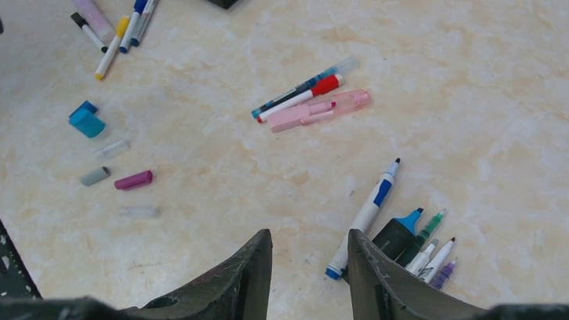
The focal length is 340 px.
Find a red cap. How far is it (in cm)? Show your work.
Pixel: (329, 82)
Endpoints: (312, 92), (341, 77)
Apparent size = √((341 − 312)² + (92 − 77)²) = 33 px
Real size ≈ 3.9 cm
Depth = focal length × real size / apparent size = 340 × 3.9 / 33 = 40.2 cm
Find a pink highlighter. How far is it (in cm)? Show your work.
Pixel: (313, 112)
Endpoints: (270, 124), (369, 96)
Apparent size = √((369 − 270)² + (124 − 96)²) = 103 px
Real size ≈ 11.6 cm
Depth = focal length × real size / apparent size = 340 × 11.6 / 103 = 38.3 cm
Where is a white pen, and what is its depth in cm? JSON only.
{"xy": [77, 17], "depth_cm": 50.6}
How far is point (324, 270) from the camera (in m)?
0.323
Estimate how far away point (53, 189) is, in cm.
40.1
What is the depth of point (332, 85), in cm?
39.9
